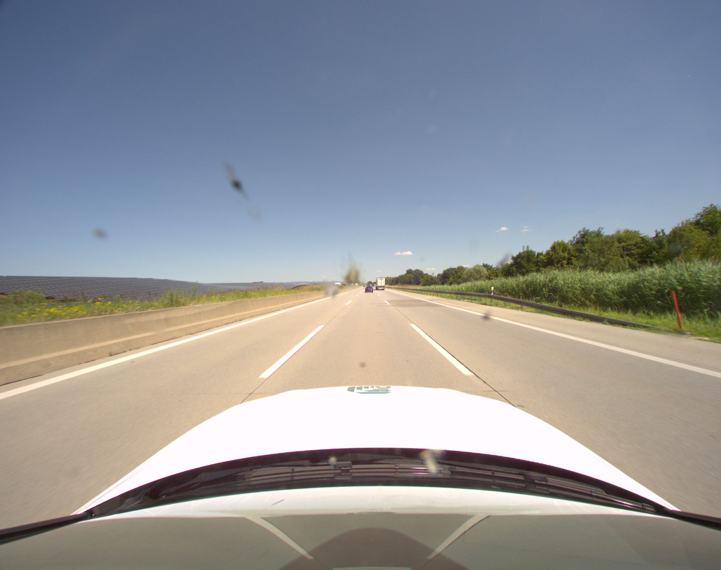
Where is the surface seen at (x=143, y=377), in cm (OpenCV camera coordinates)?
(-381, 159, 463)

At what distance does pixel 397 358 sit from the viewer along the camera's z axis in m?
5.64

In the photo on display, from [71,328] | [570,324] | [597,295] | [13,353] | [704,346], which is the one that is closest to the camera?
[13,353]

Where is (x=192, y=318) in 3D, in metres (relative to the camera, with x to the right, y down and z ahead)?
(-6.00, 1.20, 9.34)

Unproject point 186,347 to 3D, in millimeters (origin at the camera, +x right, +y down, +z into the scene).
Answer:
(-4610, 1632, 6938)

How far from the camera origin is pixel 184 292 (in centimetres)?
1046

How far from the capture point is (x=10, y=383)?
14.6 feet

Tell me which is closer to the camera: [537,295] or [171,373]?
[171,373]

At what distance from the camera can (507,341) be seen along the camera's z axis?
7034mm

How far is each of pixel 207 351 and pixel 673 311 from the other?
1512 cm

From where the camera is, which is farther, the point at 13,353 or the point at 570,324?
the point at 570,324

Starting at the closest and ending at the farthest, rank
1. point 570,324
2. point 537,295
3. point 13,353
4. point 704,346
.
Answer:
point 13,353
point 704,346
point 570,324
point 537,295

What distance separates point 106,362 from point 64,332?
943mm

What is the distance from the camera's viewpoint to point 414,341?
7342mm

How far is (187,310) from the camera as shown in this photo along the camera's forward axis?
30.1 feet

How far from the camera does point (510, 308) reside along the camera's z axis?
16.4 metres

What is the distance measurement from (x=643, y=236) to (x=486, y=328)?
35.3 m

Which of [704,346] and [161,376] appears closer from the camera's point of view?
[161,376]

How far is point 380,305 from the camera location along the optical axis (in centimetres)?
2080

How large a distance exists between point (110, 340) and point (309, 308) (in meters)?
12.7

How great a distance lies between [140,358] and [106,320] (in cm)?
144

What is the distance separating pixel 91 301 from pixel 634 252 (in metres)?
51.1

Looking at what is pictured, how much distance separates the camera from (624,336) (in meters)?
7.51
